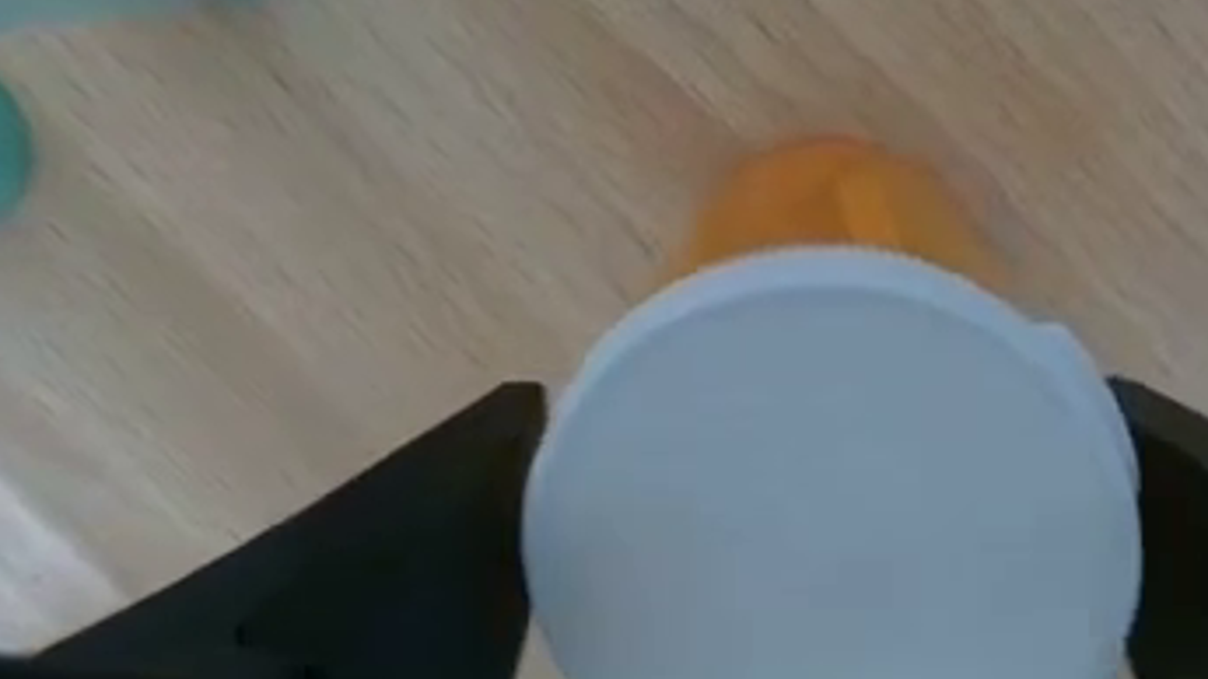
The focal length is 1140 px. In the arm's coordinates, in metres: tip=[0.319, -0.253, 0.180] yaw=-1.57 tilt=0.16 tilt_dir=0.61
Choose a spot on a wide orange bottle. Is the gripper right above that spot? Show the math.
Wide orange bottle: pixel (835, 530)
Going straight down, the gripper lands at: (821, 427)
Gap right in the picture ≈ 0.001 m
Gap up in the picture ≈ 0.003 m
Picture right, in the arm's axes = (cos(yaw), sin(yaw)) = (cos(-1.57), sin(-1.57)) = (0.001, -1.000)
Picture up, in the arm's axes = (-sin(yaw), cos(yaw)) = (1.000, 0.001)
Move = gap right · picture right + gap up · picture up = 0.001 · (0.001, -1.000) + 0.003 · (1.000, 0.001) = (0.003, -0.001) m
New position = tip + move = (0.319, -0.253) + (0.003, -0.001) = (0.322, -0.254) m
Length of the move = √(0.003² + (-0.001)²) = 0.003 m
Lined up (within 0.02 m)? 0.003 < 0.02, so yes
